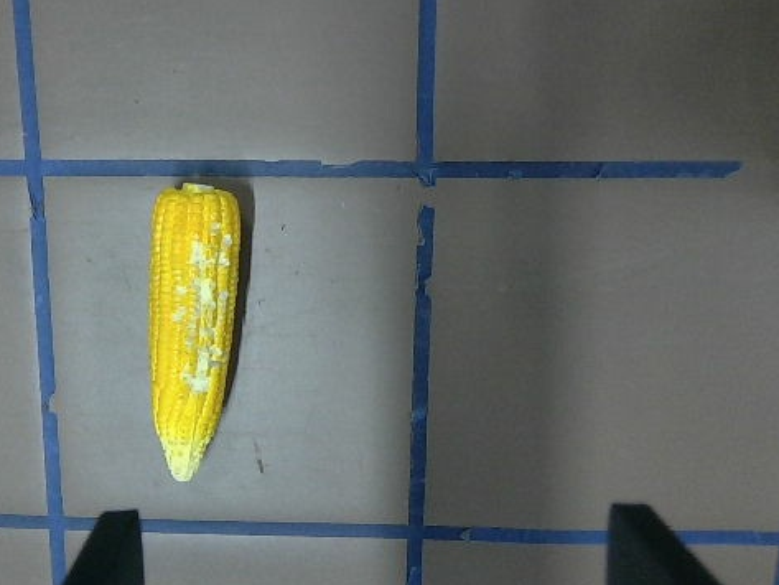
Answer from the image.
**Estimate the actual length of the corn. Measure in millimetres. A rough figure will do. Just the number.**
183

**To pick up the corn, how wide is it across? Measure in millimetres. A rough figure will do. Just the number.**
47

**Say the depth of the corn. Measure in millimetres. A rough figure will do. Just the number.**
428

